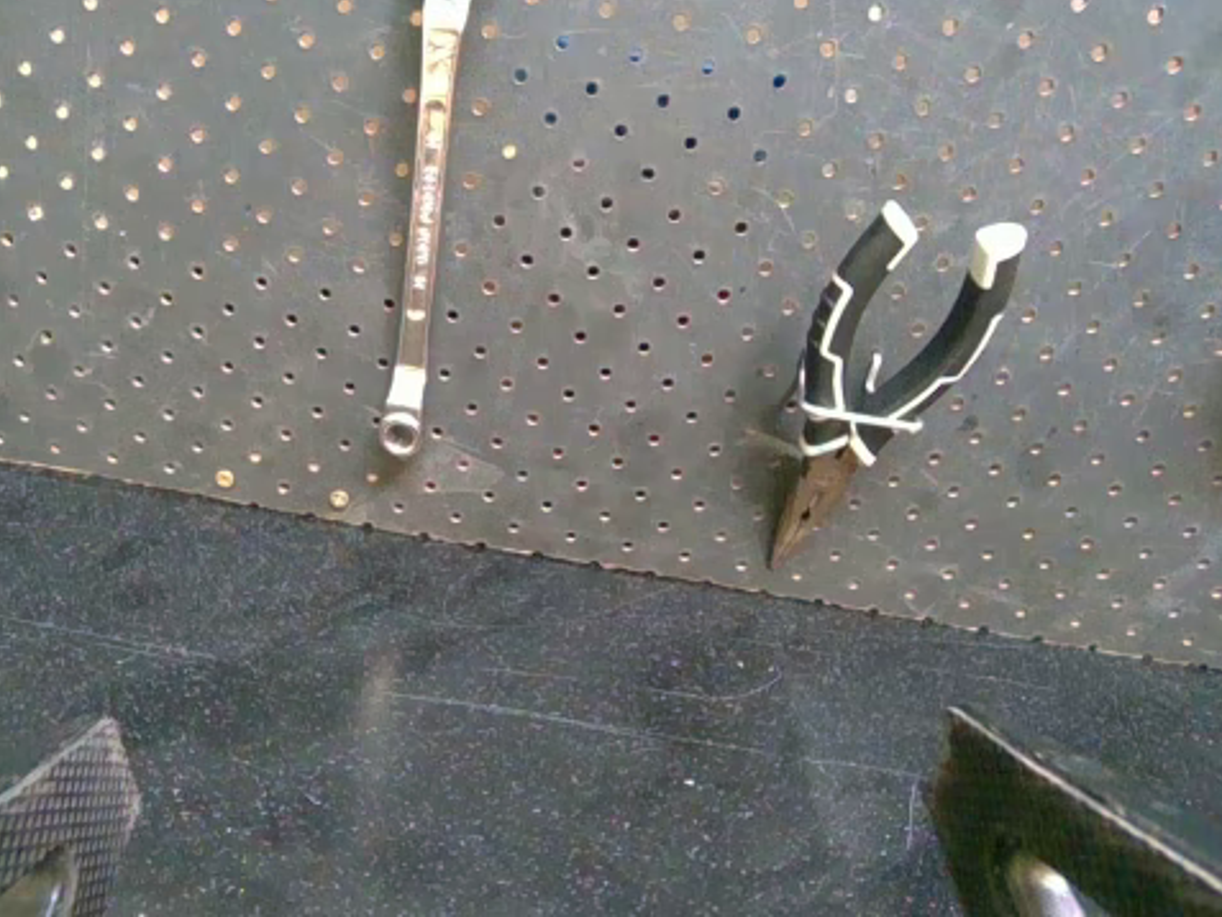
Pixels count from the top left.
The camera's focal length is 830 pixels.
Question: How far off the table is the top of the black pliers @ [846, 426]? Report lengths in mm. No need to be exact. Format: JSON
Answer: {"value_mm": 176}

